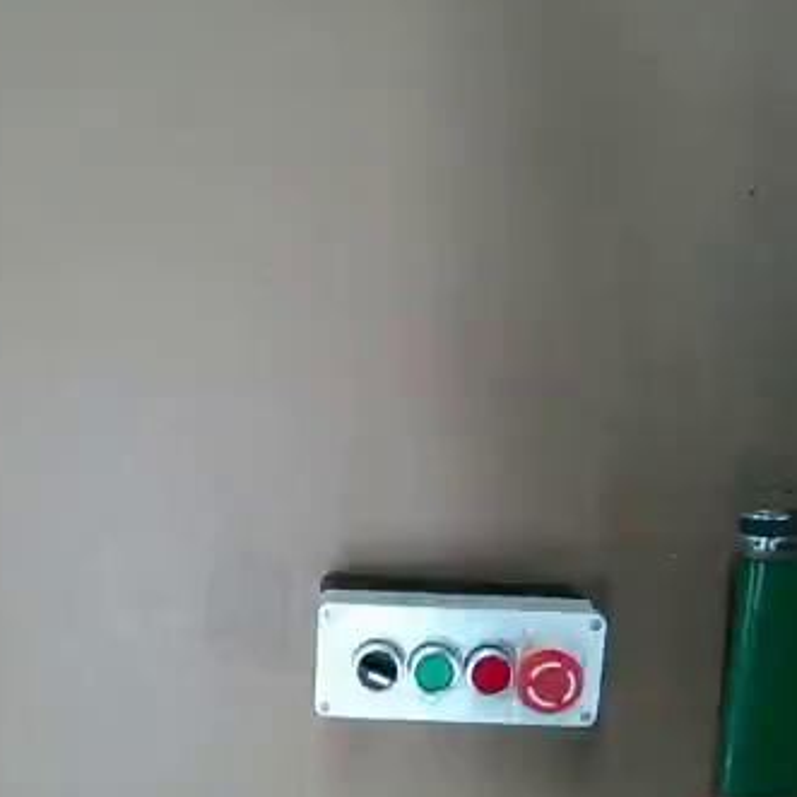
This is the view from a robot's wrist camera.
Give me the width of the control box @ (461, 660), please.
79mm
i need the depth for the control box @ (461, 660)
552mm
